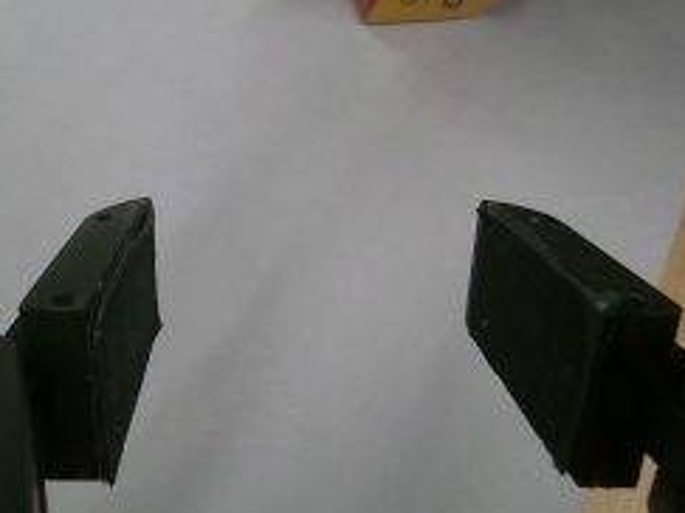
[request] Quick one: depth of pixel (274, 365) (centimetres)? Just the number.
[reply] 17.0
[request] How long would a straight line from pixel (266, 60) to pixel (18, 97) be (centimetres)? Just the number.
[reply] 8.3
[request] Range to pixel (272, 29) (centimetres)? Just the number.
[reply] 21.4
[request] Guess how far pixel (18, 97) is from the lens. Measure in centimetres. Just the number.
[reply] 17.7
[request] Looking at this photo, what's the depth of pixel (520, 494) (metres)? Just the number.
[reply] 0.177
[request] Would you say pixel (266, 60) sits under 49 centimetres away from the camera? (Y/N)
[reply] Y
